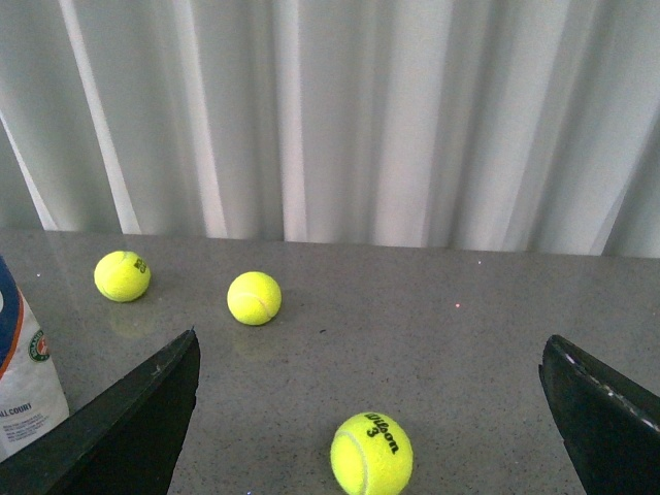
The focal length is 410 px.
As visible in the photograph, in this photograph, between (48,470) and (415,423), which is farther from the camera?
(415,423)

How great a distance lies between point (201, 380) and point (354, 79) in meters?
0.460

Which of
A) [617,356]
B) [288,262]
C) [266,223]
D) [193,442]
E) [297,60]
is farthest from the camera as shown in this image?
[266,223]

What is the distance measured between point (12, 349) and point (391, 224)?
1.820 ft

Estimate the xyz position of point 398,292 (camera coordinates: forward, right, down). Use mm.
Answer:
(608, 100, 59)

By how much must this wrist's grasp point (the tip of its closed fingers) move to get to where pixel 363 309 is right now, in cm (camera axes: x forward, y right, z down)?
(47.0, 3.7, 5.7)

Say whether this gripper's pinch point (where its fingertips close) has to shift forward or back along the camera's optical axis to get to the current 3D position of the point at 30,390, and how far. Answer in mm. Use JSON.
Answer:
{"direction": "forward", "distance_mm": 213}

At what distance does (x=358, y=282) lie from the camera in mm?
630

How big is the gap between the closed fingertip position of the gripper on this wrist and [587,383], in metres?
0.048

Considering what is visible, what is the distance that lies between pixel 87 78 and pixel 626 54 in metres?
0.765

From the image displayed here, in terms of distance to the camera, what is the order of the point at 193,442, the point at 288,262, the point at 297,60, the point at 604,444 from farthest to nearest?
the point at 288,262
the point at 297,60
the point at 193,442
the point at 604,444

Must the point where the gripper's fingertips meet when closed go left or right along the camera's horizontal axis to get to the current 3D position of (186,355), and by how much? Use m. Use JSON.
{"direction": "left", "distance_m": 0.040}

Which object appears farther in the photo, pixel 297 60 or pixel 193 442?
pixel 297 60

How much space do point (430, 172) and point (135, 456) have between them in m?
0.633

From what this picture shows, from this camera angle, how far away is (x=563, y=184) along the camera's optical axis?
689 millimetres

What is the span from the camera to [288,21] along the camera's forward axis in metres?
0.549

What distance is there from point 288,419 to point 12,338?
0.802ft

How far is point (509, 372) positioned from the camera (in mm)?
473

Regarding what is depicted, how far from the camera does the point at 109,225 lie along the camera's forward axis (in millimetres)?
764

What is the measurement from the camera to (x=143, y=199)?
0.707 metres

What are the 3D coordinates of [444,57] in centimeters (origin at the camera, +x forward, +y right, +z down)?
(56.5, 15.8, -27.1)

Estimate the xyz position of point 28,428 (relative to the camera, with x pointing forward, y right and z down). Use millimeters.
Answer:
(322, -239, 139)

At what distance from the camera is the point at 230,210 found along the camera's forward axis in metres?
0.705

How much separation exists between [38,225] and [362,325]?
0.637 metres

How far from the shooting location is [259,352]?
0.493 meters

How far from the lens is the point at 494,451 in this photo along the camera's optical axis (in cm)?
38.5
